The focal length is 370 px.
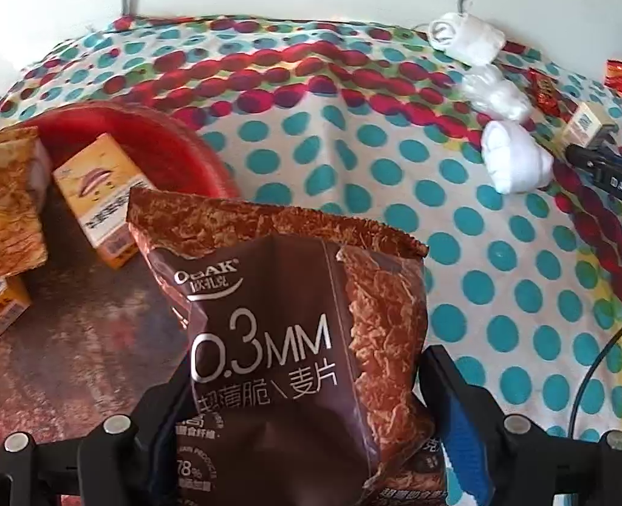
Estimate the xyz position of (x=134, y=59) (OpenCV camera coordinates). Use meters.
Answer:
(-0.187, -0.203, 0.324)

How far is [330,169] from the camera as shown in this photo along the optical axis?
241 millimetres

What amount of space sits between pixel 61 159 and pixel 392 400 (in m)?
0.31

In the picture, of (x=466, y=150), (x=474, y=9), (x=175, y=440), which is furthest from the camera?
(x=474, y=9)

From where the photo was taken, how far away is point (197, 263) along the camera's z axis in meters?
0.10

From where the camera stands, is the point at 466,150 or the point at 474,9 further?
the point at 474,9

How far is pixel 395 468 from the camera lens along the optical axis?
3.25 inches

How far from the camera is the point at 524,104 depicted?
27.0 centimetres

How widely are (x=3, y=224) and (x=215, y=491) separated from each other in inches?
8.25

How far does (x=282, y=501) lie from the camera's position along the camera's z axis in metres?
0.07

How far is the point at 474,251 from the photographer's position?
23.7cm

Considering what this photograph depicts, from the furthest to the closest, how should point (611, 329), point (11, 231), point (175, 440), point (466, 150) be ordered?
point (466, 150), point (611, 329), point (11, 231), point (175, 440)

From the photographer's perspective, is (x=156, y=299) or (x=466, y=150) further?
(x=466, y=150)

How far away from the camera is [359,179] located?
25.9 centimetres

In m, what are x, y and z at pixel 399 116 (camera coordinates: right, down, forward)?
(0.075, -0.115, 0.295)

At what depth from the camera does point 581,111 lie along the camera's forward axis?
9.76 inches

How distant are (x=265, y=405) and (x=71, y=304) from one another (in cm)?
18.5

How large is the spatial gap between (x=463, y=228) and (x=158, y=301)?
20.6 cm

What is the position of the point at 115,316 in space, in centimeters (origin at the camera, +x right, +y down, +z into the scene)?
(-11.8, 3.9, 20.2)

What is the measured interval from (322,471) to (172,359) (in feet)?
0.46

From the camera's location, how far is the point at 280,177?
0.26 m

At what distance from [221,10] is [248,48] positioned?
90mm

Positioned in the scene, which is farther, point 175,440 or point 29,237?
point 29,237
